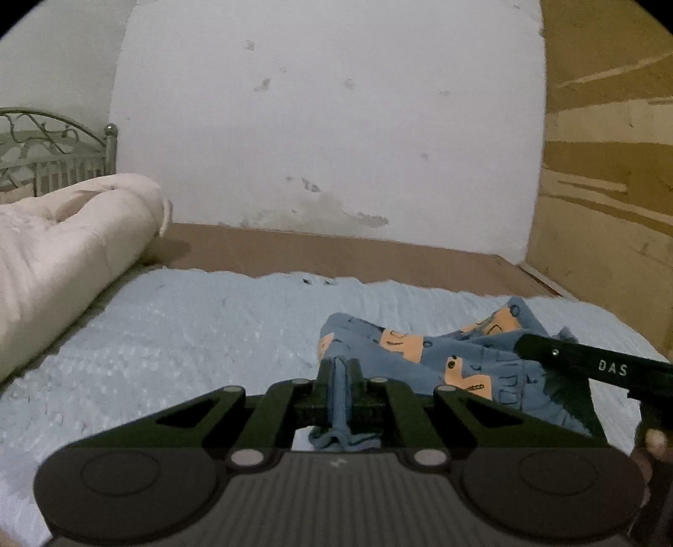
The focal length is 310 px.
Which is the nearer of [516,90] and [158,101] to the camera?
[516,90]

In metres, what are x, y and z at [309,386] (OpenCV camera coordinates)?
(-0.011, 0.034, 0.108)

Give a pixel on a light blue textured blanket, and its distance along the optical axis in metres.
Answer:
(189,328), 0.432 metres

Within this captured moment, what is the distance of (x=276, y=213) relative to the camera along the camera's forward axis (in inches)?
54.88

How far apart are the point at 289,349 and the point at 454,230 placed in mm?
1179

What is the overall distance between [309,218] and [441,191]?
0.616 metres

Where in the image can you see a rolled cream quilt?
(63, 253)

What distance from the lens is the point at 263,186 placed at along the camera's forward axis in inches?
53.18

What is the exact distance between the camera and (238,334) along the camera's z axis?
435 millimetres

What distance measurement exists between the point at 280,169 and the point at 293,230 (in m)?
0.292

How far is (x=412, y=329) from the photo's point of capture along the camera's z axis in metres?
0.483

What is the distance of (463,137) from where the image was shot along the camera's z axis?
120.1cm

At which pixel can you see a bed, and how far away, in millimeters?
(231, 322), 463 millimeters

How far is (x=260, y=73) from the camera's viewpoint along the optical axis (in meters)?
1.147

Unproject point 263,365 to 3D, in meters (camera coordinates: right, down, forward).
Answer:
(-0.094, 0.093, 0.371)

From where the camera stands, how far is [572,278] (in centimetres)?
96.3

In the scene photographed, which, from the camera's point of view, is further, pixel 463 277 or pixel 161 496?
pixel 463 277

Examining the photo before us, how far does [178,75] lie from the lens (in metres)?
1.142

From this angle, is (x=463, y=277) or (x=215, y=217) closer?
(x=463, y=277)

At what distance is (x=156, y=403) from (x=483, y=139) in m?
1.495
